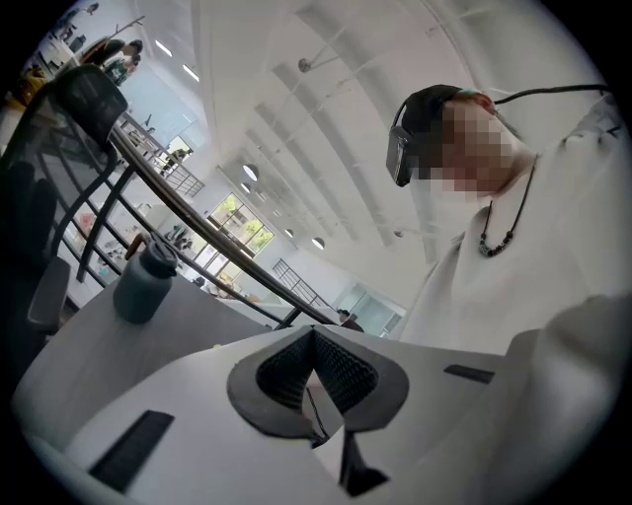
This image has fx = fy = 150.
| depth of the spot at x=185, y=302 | 49 centimeters. |
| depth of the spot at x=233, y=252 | 77 centimeters. |
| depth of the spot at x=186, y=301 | 50 centimeters. |
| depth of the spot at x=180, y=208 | 58 centimeters. |
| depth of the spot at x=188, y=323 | 42 centimeters. |
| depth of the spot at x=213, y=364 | 6 centimeters. |
